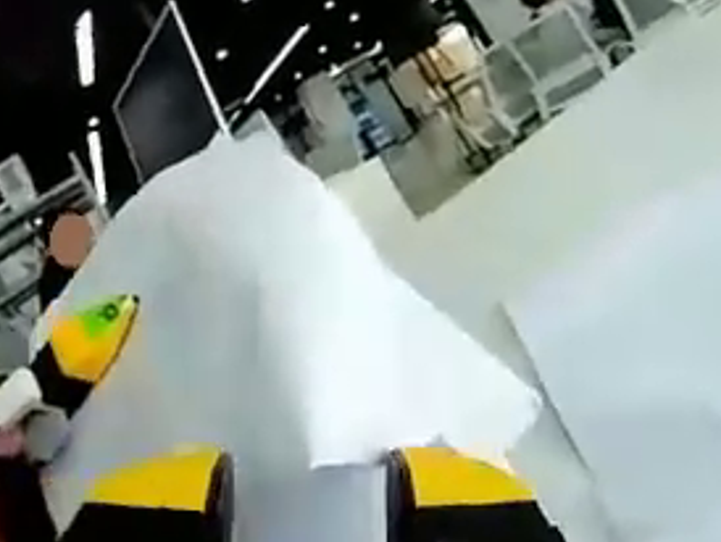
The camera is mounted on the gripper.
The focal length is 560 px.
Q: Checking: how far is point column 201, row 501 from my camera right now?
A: 8.8 centimeters
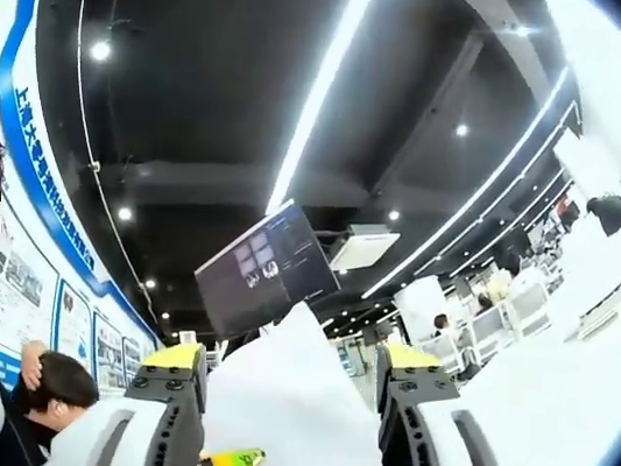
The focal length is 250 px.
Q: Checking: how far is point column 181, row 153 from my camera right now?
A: 199.7 centimeters
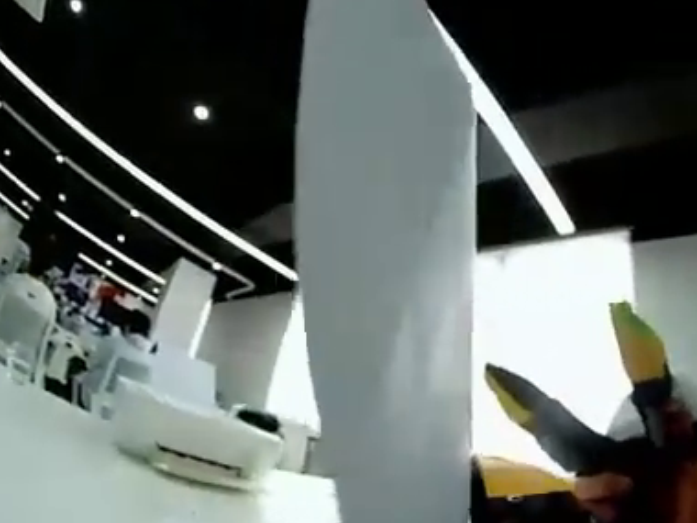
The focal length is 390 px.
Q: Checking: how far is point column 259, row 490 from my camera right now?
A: 81.1 centimeters
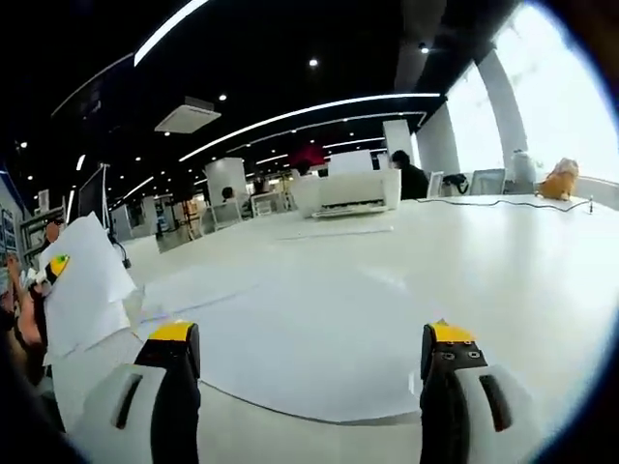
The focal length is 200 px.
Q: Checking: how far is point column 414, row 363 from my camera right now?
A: 9.9 centimeters
